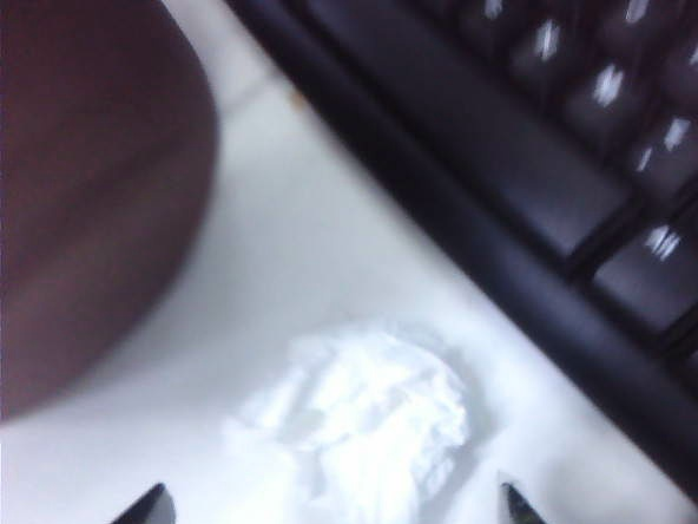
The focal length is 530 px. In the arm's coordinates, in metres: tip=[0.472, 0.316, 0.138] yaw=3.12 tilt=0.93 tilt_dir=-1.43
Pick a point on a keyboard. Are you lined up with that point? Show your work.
Keyboard: at (567, 141)
Where the gripper would land, going straight down: (380, 490)
Gap right in the image ≈ 0.047 m
Gap up in the image ≈ 0.074 m
Image right, in the arm's axes = (cos(yaw), sin(yaw)) = (cos(3.12), sin(3.12)) = (-1.000, 0.022)
Image up, in the arm's axes = (-sin(yaw), cos(yaw)) = (-0.022, -1.000)
Move = gap right · image right + gap up · image up = 0.047 · (-1.000, 0.022) + 0.074 · (-0.022, -1.000) = (-0.049, -0.073) m
Target = tip + move = (0.472, 0.316) + (-0.049, -0.073) = (0.423, 0.243) m
Distance to move = √((-0.049)² + (-0.073)²) = 0.088 m
Lined up (within 0.02 m)? 0.088 ≥ 0.02, so no
